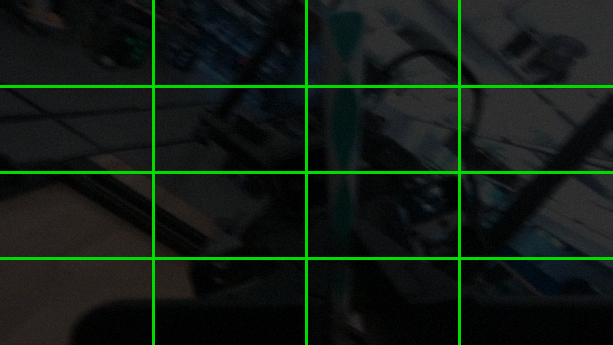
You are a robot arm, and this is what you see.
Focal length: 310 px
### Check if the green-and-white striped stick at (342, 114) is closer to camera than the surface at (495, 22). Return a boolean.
true

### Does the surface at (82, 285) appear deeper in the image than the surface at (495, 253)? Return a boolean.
false

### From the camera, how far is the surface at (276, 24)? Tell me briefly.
Looks like 95.0 centimetres.

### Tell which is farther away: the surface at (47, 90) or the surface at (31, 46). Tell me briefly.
Farther: the surface at (31, 46)

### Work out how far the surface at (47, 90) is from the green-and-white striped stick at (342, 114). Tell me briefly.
Close to 317.1 centimetres.

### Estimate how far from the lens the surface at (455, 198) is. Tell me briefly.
Somewhere near 21.0 centimetres.

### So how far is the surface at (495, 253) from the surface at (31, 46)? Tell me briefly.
Close to 393.0 centimetres.

